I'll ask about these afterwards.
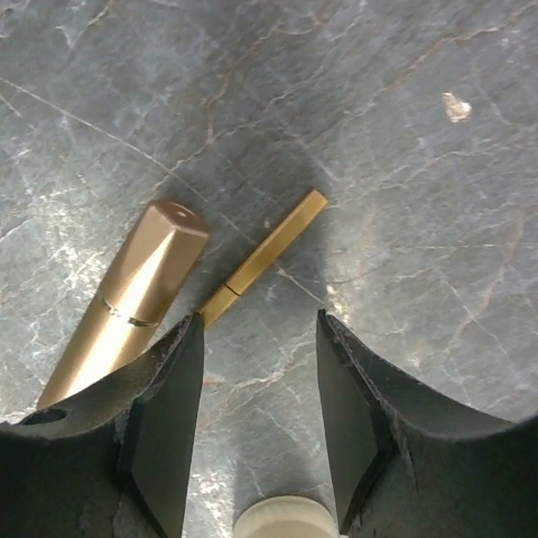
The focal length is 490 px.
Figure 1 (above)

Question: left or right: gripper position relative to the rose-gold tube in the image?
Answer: Right.

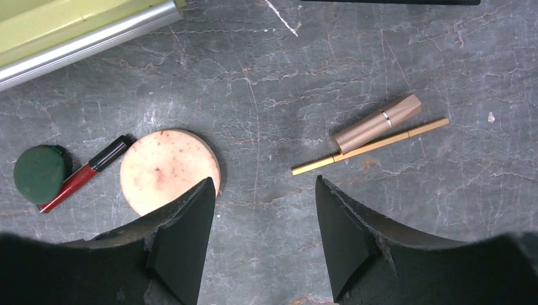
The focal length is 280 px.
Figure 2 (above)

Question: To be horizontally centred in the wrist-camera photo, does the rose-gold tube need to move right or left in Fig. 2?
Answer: Left.

